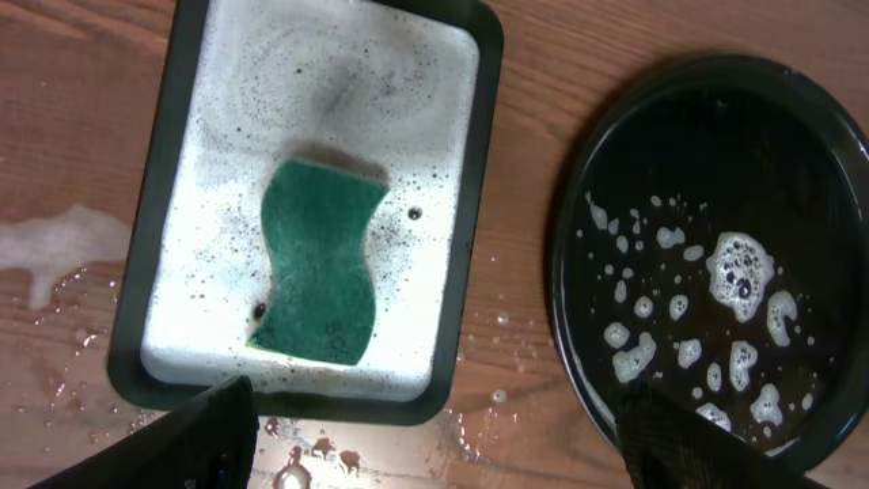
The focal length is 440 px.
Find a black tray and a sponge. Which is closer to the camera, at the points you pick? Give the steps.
Black tray: pixel (596, 162), depth ≈ 33.4 cm
Sponge: pixel (319, 265), depth ≈ 25.8 cm
Comparison: 25.8 < 33.4
Answer: sponge
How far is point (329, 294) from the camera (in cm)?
25.8
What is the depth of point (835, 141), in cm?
39.5
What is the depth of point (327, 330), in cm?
25.7
